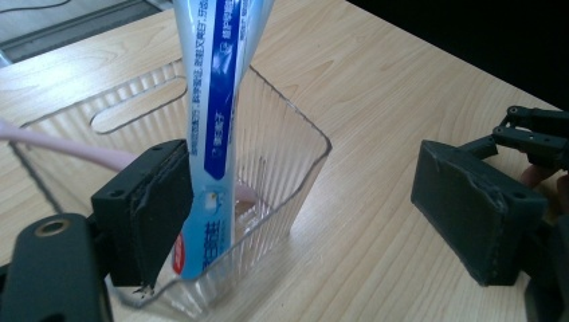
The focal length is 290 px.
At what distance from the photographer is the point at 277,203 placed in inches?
8.79

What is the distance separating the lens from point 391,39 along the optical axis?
0.414 meters

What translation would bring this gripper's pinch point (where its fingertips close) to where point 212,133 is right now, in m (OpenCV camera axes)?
(-0.043, -0.015, 0.023)

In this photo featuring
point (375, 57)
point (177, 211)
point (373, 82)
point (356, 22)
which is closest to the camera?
point (177, 211)

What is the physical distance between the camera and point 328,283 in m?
0.209

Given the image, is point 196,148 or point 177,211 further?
point 196,148

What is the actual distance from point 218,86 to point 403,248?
0.626ft

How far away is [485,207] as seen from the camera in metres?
0.071

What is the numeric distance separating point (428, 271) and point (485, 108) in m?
0.235

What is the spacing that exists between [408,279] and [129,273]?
0.675ft

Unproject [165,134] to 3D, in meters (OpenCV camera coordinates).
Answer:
(-0.074, -0.016, 0.181)

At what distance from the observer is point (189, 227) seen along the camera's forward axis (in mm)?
150

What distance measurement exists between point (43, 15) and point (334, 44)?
5.162 ft

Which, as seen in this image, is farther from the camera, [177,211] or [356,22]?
[356,22]

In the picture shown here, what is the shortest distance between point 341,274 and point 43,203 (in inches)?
9.05

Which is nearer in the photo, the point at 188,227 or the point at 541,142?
the point at 188,227

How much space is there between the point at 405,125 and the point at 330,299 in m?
0.202

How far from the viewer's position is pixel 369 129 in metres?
0.304

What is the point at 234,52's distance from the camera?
129 millimetres

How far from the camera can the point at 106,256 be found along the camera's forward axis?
0.069 meters

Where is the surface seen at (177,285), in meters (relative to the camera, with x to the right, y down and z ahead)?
(-0.045, 0.053, 0.123)

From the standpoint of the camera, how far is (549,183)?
290 mm

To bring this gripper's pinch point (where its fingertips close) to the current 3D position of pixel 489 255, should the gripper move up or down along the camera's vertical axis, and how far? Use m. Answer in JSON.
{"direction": "down", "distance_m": 0.021}

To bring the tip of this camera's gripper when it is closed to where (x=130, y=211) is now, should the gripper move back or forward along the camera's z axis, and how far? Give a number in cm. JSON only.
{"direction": "back", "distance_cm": 4.4}

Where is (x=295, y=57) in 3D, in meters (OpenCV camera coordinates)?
(0.014, -0.130, 0.363)

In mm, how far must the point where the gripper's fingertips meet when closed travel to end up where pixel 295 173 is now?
69

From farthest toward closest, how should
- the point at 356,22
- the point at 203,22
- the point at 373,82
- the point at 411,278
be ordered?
the point at 356,22
the point at 373,82
the point at 411,278
the point at 203,22
